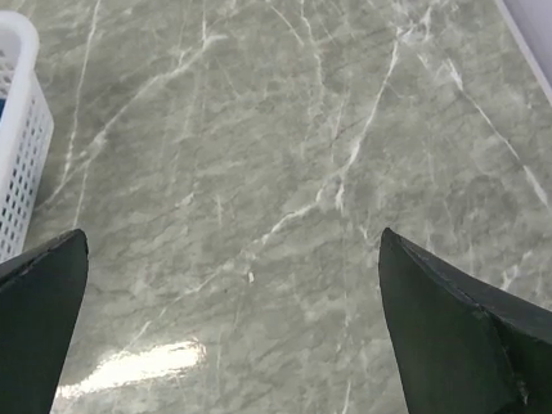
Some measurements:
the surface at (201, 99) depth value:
0.442 m
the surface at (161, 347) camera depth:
0.372 m
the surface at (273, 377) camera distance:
0.357 m
